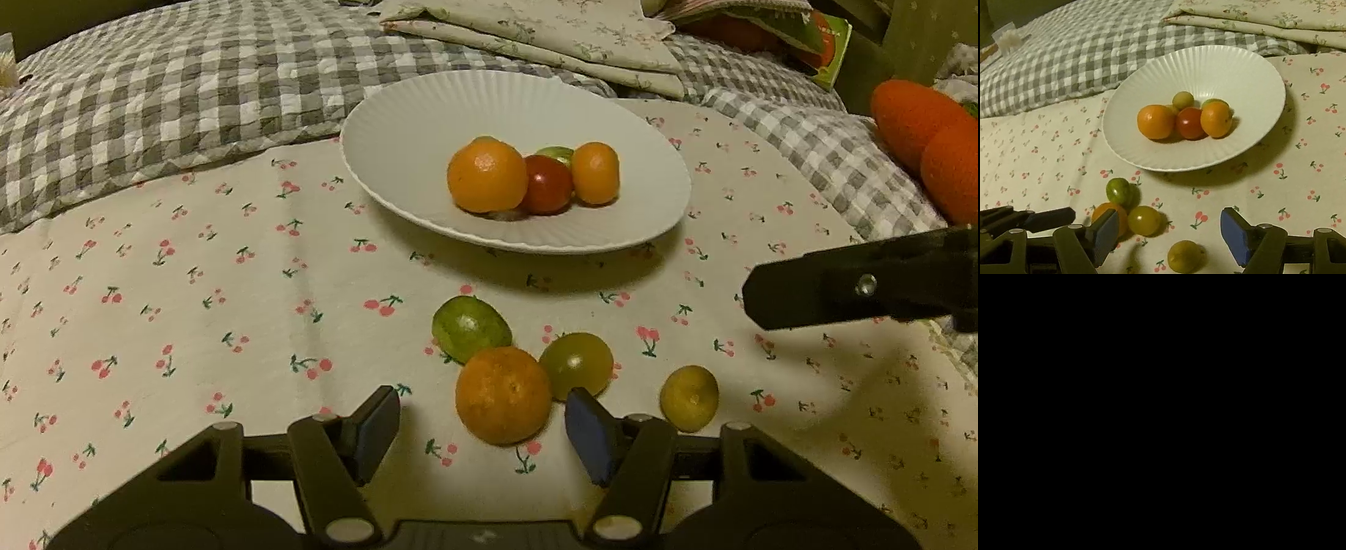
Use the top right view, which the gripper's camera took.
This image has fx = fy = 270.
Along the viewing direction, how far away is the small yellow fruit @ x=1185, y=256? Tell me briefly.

Depth: 20.8 centimetres.

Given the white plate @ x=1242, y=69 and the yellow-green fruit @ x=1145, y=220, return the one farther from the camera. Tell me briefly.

It's the white plate.

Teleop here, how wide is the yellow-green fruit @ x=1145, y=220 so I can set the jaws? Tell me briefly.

About 3.1 centimetres, judging by the image.

